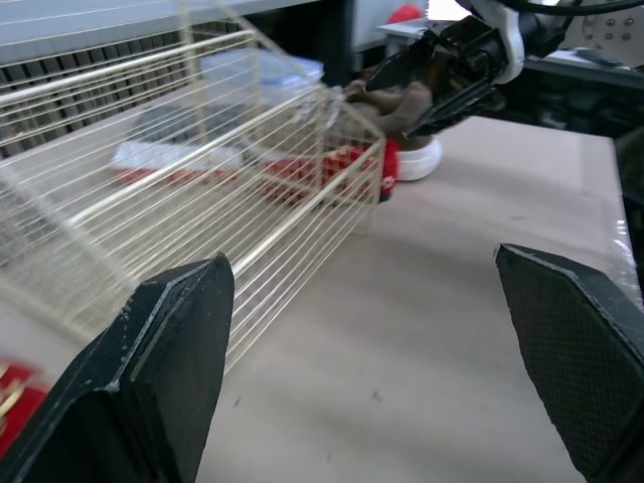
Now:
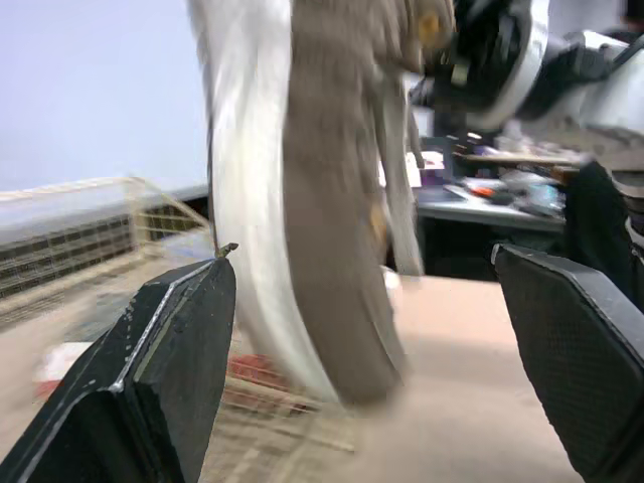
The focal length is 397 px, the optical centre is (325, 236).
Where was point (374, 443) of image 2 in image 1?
[379, 232]
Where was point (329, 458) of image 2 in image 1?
[342, 238]
